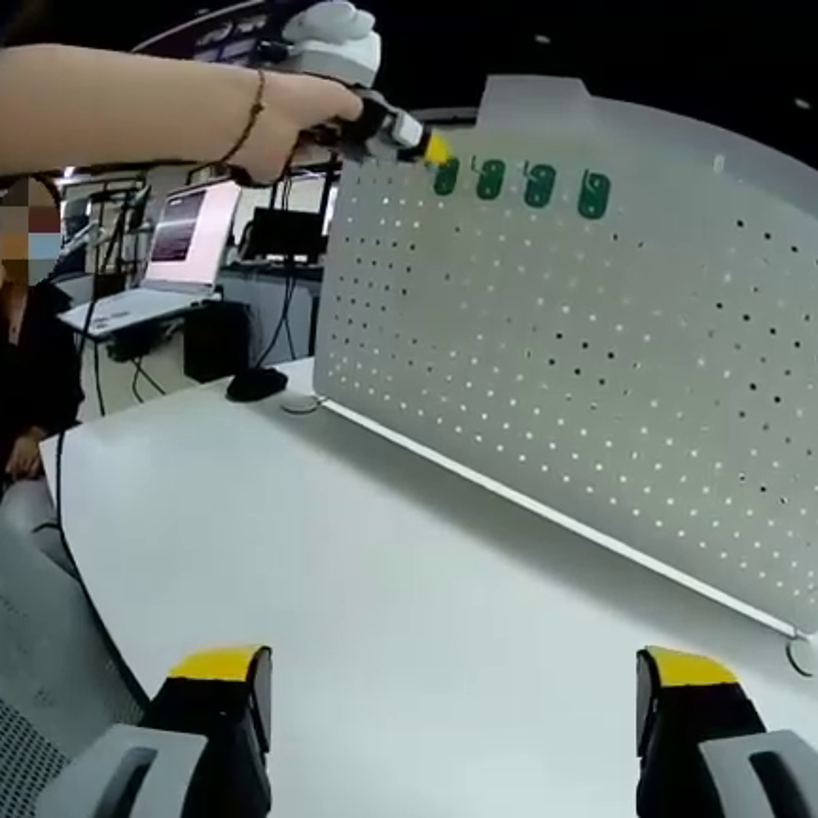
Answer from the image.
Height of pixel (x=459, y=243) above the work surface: 10in.
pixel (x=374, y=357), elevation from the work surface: 4in.
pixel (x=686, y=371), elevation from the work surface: 8in.
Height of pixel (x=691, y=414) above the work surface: 6in.
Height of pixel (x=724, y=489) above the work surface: 4in.
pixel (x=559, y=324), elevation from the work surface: 8in.
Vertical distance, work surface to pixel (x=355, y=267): 8in.
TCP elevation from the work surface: 5in.
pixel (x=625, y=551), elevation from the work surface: 0in.
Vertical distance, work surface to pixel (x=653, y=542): 1in.
